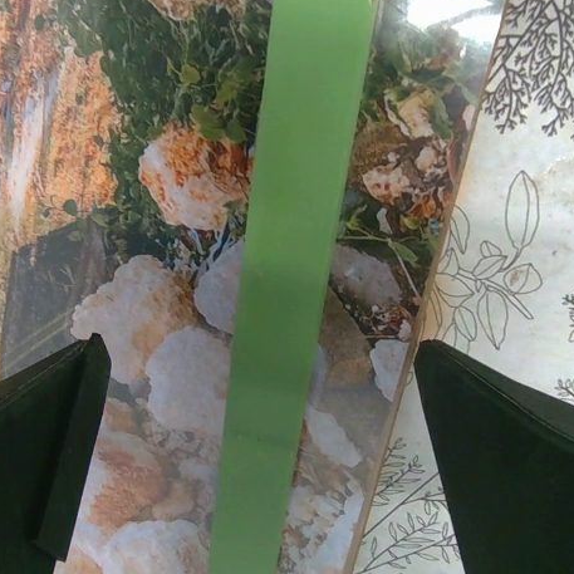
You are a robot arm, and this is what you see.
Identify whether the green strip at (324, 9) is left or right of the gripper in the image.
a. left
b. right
b. right
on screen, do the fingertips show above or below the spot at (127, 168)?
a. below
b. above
a. below
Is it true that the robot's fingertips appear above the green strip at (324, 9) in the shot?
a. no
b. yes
a. no
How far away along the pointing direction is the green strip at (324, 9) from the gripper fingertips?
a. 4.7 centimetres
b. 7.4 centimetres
a. 4.7 centimetres
